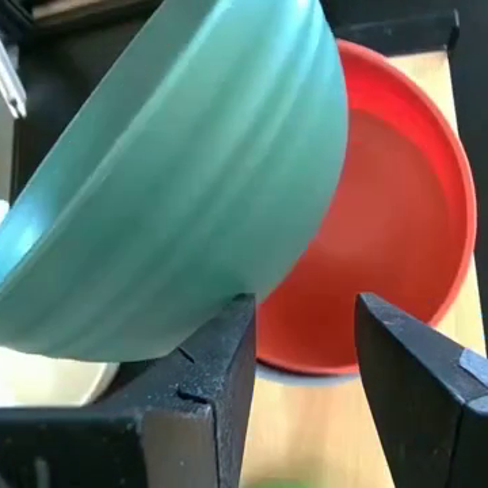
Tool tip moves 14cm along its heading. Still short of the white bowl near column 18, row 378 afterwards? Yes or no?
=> Yes.
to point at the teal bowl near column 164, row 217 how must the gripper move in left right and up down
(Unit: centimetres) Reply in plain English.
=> 3.3cm left and 2.8cm up to line up with the teal bowl near column 164, row 217.
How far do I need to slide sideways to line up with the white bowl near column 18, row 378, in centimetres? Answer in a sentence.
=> It's 26.1cm left.
